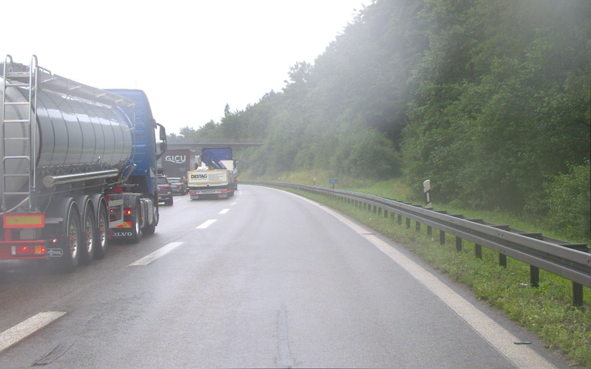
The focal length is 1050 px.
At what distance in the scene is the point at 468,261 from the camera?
16.6 m

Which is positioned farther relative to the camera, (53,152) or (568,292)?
(53,152)

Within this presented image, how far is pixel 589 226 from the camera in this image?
27179 mm

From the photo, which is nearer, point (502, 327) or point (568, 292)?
point (502, 327)

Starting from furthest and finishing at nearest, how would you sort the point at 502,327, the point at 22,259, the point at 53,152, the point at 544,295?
1. the point at 53,152
2. the point at 22,259
3. the point at 544,295
4. the point at 502,327

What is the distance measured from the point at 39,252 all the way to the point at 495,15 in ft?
122

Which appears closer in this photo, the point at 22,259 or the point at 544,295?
the point at 544,295

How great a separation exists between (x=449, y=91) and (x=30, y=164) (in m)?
37.6

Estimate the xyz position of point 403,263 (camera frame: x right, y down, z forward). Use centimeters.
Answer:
(181, 136, 1738)

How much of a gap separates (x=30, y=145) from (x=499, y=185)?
30.9 meters

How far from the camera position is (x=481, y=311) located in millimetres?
11259

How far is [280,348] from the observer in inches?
358

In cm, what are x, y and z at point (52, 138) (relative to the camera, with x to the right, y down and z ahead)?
(-349, -61, 1530)

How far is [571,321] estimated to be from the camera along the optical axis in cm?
996

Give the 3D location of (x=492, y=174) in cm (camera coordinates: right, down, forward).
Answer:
(765, -25, 4046)

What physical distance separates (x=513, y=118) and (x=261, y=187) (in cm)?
3324

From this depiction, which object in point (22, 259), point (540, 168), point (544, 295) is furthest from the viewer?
point (540, 168)

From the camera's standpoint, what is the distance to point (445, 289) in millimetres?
13545

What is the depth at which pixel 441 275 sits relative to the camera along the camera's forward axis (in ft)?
51.3

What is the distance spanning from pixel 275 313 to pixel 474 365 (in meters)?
3.39

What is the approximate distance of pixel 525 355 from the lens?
8672 mm

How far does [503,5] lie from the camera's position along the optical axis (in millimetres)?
46298

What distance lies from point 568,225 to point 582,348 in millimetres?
20916
